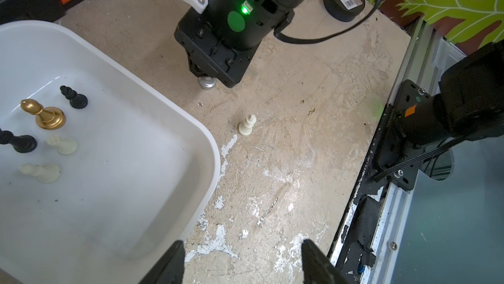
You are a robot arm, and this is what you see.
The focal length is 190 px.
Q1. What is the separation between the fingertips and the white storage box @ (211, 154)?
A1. Close to 111 millimeters.

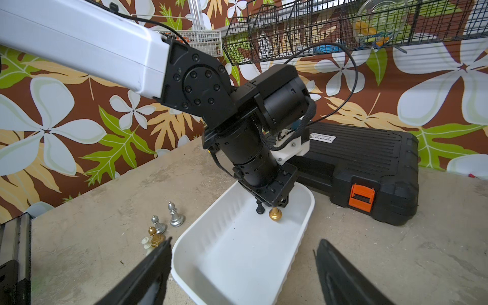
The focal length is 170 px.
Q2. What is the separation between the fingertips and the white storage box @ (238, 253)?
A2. Close to 240 millimeters.

